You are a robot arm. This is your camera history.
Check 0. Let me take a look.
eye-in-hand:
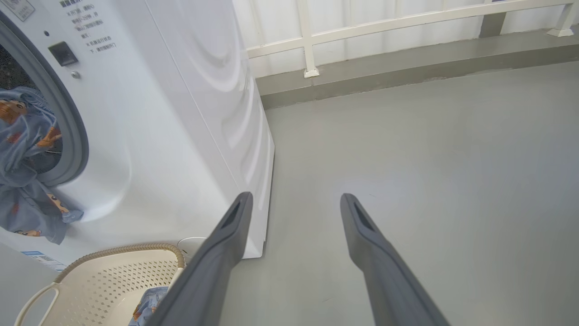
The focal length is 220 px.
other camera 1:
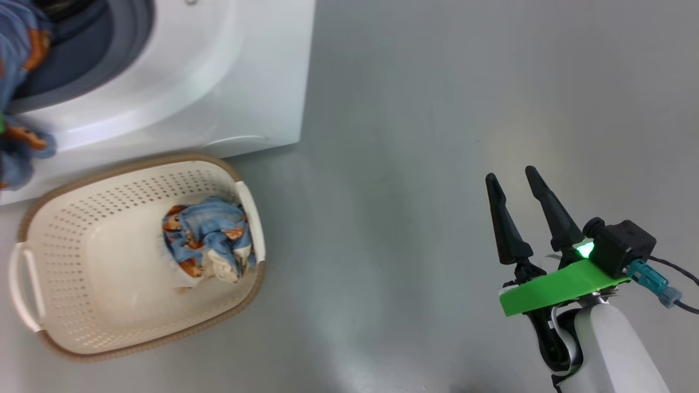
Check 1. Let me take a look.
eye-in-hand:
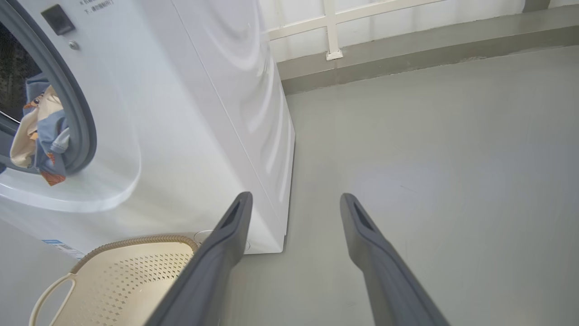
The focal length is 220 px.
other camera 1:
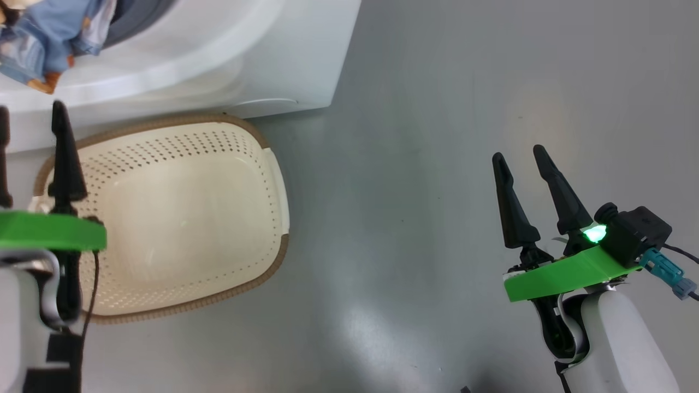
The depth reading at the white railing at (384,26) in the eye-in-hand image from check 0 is 80.4 cm.
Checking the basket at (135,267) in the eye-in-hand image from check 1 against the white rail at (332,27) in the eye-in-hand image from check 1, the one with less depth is the basket.
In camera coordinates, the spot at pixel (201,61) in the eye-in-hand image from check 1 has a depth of 21.9 cm.
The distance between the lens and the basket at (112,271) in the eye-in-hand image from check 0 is 43.0 cm.
